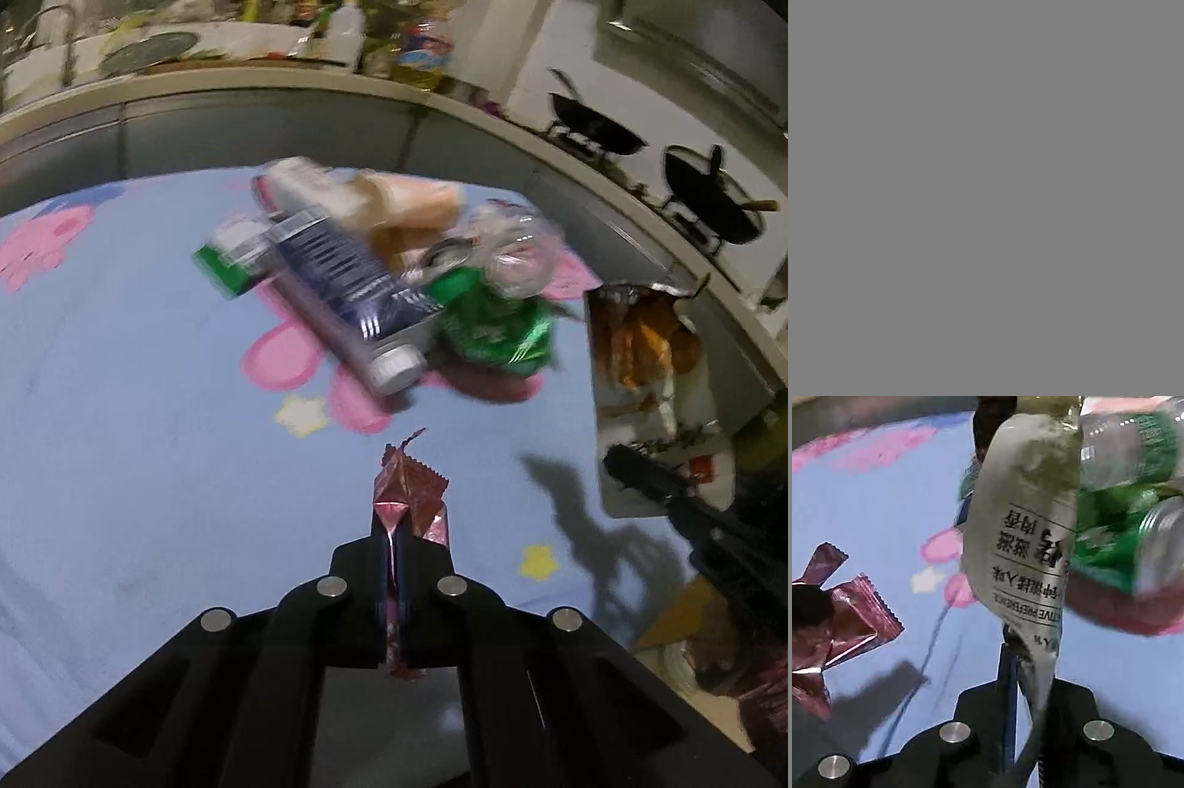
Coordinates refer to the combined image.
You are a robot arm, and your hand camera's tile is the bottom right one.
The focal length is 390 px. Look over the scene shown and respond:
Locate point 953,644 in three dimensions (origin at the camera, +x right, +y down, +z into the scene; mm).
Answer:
(-21, 31, 228)

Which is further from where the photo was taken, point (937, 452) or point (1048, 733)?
point (937, 452)

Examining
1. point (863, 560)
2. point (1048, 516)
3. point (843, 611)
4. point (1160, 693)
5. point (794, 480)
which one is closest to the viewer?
point (1048, 516)

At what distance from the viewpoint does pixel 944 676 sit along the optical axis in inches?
8.40

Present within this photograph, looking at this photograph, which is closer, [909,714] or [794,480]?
[909,714]

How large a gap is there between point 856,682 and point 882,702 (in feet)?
0.087

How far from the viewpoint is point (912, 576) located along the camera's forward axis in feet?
0.937

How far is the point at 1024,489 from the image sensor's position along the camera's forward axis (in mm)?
70

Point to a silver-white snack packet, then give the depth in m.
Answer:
(1024, 523), 0.072 m

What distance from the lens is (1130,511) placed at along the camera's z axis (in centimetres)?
19.2

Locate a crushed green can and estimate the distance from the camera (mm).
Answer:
(1136, 535), 181 mm

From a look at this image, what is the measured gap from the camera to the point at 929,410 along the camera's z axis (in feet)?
2.689

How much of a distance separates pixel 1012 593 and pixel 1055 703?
0.103 feet

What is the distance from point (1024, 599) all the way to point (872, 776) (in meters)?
0.049

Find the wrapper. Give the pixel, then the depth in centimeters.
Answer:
(836, 635), 19.0 centimeters

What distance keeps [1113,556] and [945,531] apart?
0.165 m

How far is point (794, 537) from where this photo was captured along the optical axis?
40.3 centimetres

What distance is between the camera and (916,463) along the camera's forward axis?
18.05 inches

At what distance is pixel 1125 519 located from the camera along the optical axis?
19.5 cm

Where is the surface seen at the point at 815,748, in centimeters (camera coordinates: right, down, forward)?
(-10.2, 9.2, 19.7)
